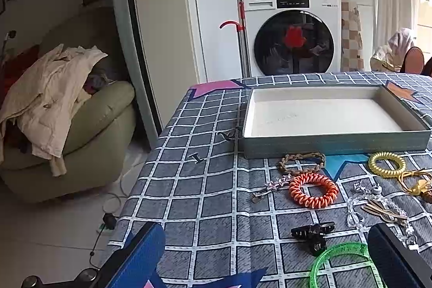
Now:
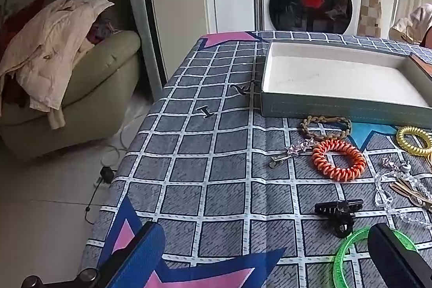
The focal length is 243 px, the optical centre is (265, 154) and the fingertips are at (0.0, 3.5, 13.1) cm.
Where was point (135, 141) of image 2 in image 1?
[135, 186]
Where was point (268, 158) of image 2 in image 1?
[250, 195]
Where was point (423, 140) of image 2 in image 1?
[396, 162]
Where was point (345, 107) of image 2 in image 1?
[319, 143]
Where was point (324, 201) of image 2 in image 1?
[300, 226]
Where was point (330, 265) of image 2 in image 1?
[306, 280]
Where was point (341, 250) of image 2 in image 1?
[315, 267]
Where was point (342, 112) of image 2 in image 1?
[317, 148]
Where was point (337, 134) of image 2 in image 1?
[312, 168]
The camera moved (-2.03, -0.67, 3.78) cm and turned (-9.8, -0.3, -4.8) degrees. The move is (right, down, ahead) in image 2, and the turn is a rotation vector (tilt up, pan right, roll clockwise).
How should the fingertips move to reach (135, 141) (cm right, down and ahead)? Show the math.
Same point in image 1: (135, 186)
Lens distortion: too large to triangulate
Depth ≈ 27.1 cm
Right of the camera ≈ -16.1 cm
Down from the camera ≈ -1.6 cm
Offset = (right, down, depth) - fingertips = (-16.1, -1.6, 27.1) - (0.0, 3.5, 13.1) = (-16.1, -5.1, 14.0) cm
If I closed now, would that point be between the fingertips? no
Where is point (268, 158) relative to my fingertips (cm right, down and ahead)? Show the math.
Same point in image 1: (250, 195)
Lens distortion: small
Corrected for the turn = (250, 195) rotated by (9.8, 0.3, 4.8) degrees = (250, 152)
Disparity in x = 250 - 268 = -18 px
Pixels from centre = 250 - 265 = -15 px
Depth = (focal length * move right - pixels from centre * move ahead) / disparity = (243 * (-2.03) - (-15) * 3.78) / (-18) = (-493.29 - (-56.7)) / (-18) = -436.59 / (-18) = 24.3 cm
Right of the camera = (x - centre x) * depth / focal length = (268 - 265) * 24.3 / 243 = 0.3 cm
Down from the camera = (y - centre y) * depth / focal length = (158 - 154) * 24.3 / 243 = 0.4 cm
Offset = (right, down, depth) - fingertips = (0.3, 0.4, 24.3) - (0.0, 3.5, 13.1) = (0.3, -3.1, 11.2) cm
If I closed now, would that point be between the fingertips? no
